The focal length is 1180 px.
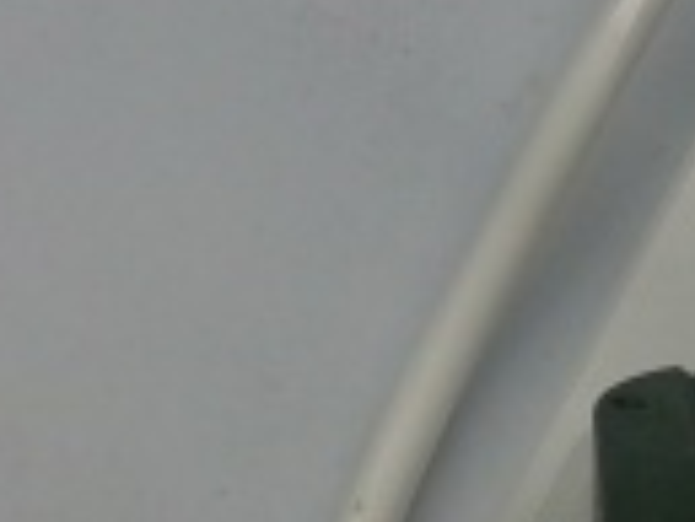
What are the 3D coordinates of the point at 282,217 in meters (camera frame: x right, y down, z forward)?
(-0.008, -0.005, 0.158)

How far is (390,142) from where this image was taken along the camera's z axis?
0.159 metres

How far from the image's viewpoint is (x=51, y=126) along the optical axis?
0.170 meters

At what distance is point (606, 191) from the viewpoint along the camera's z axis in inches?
5.88

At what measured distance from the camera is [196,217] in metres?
0.161

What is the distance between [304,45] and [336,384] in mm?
48

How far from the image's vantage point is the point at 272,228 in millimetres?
158

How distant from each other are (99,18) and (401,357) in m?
0.066

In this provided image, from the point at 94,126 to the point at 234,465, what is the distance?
0.051 meters

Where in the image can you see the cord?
(503,250)

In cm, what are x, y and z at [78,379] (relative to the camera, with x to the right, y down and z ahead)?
(-3.3, 1.5, 15.6)

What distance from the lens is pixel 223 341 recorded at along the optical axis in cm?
15.3

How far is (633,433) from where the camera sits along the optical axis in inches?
3.37

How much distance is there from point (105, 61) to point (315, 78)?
1.14 inches

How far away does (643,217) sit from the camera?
147 millimetres
